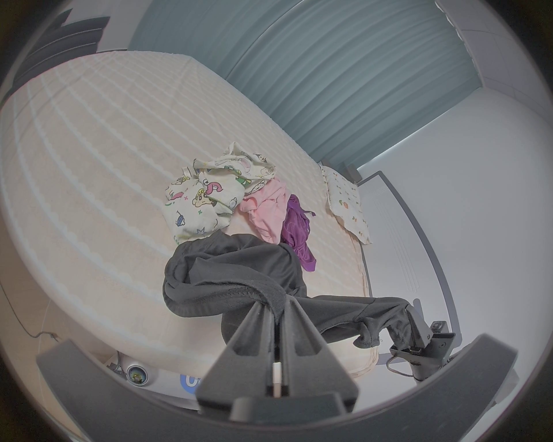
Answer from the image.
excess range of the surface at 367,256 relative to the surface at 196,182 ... 64 cm
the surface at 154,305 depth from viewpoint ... 18 cm
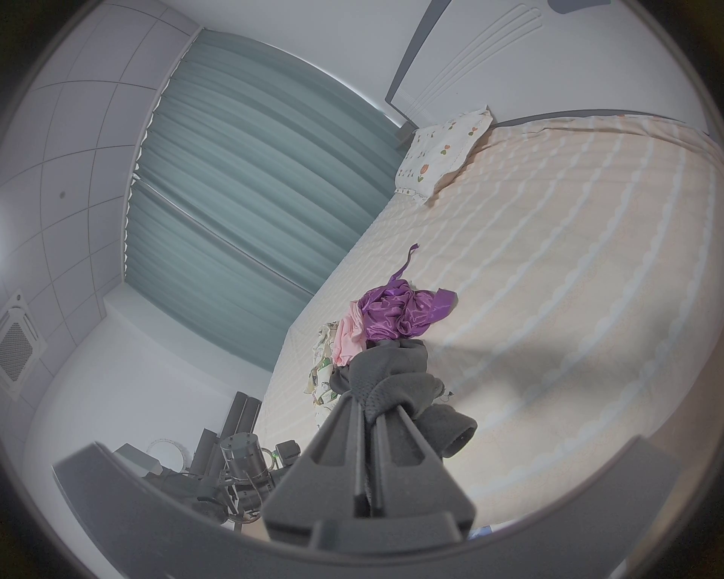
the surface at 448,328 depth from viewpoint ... 34 cm
